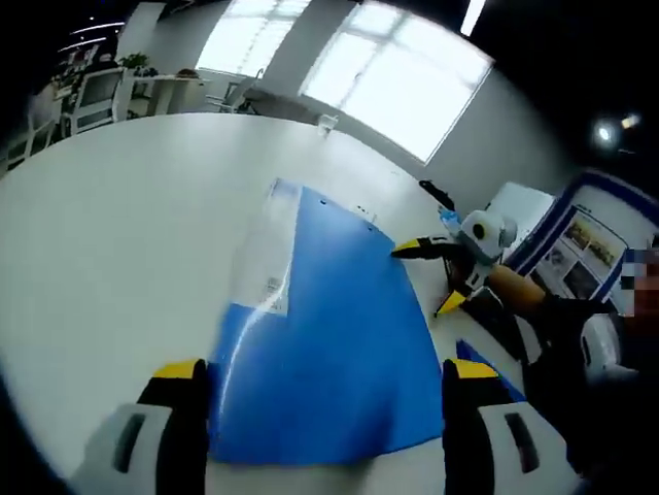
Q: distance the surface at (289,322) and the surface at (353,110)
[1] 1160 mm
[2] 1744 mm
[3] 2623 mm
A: [3] 2623 mm
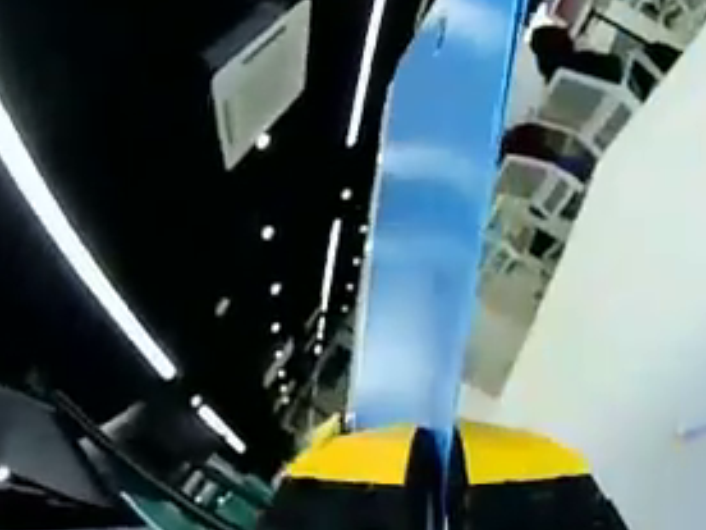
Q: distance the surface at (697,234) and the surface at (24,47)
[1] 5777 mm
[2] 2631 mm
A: [2] 2631 mm
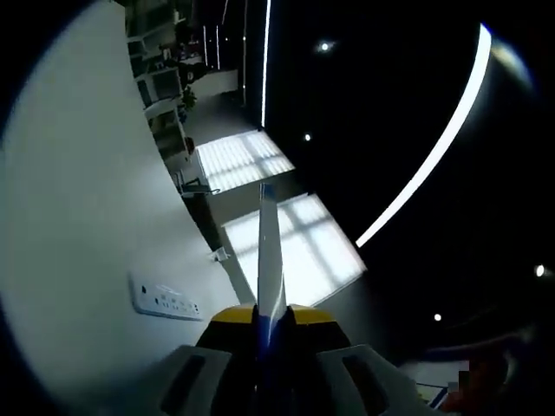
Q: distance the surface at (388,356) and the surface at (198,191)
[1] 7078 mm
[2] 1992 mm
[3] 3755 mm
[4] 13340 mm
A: [3] 3755 mm
